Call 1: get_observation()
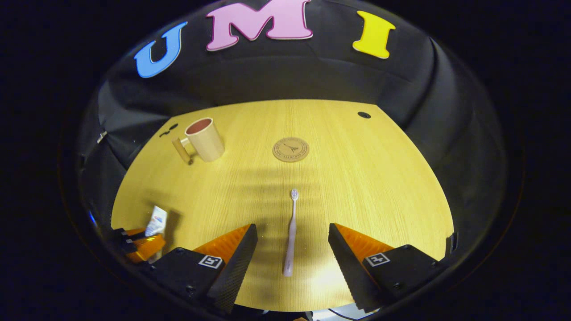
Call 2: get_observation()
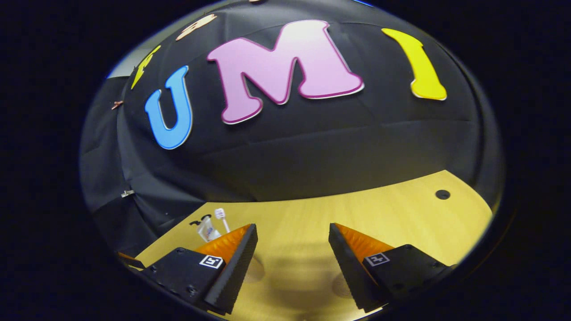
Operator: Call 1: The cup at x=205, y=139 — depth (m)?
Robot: 0.293 m
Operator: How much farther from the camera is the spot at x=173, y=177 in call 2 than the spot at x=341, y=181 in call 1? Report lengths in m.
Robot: 0.237 m
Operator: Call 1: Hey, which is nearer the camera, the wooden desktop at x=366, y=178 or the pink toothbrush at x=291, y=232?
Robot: the pink toothbrush
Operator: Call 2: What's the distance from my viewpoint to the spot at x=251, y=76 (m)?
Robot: 0.278 m
